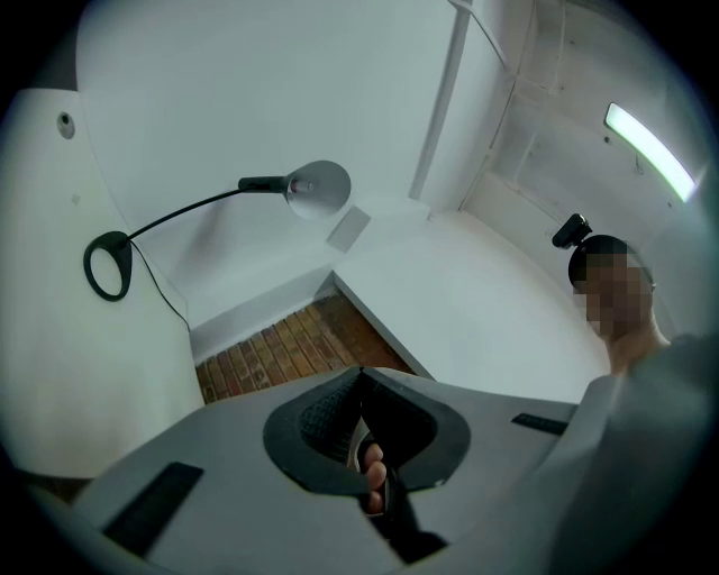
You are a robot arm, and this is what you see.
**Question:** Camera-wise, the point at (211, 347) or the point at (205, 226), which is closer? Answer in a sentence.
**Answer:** The point at (205, 226) is closest.

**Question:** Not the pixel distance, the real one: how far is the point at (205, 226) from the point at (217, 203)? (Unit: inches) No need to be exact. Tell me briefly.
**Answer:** Somewhere around 3in.

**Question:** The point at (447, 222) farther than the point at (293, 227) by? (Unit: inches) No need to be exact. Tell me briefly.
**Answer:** 23in farther.

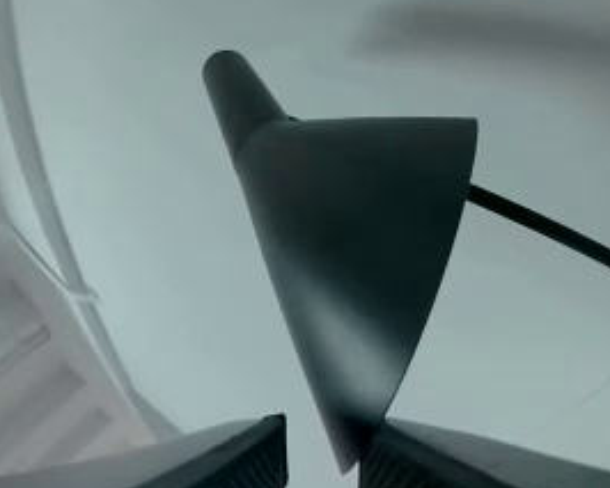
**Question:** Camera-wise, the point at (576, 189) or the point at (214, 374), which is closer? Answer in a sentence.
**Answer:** The point at (576, 189) is closest.

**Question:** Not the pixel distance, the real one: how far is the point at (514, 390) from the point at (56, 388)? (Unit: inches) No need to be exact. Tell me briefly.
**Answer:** Somewhere around 153in.

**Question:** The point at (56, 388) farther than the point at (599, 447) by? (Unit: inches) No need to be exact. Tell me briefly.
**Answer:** 100in farther.

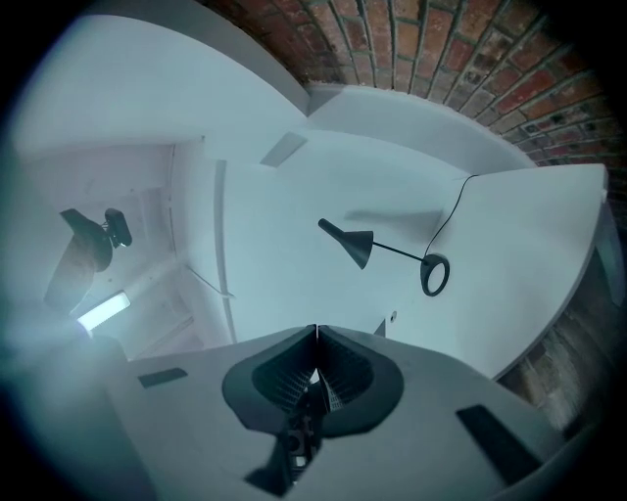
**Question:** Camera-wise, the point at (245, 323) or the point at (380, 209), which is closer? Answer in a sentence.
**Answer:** The point at (380, 209) is closest.

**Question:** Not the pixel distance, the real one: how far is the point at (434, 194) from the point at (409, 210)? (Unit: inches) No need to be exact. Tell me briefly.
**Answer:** Somewhere around 5in.

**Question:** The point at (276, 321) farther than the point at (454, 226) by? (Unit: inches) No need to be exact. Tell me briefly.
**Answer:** 29in farther.

